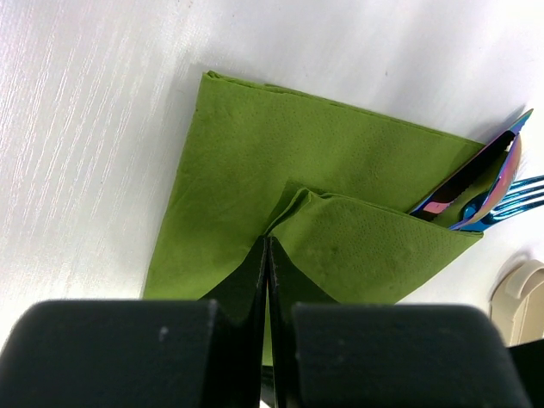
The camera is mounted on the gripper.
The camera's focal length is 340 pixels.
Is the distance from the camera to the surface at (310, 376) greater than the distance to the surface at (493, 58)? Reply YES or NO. NO.
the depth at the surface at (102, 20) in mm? 95 mm.
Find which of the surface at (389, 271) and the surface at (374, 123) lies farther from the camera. The surface at (389, 271).
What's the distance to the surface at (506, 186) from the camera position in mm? 191 mm.
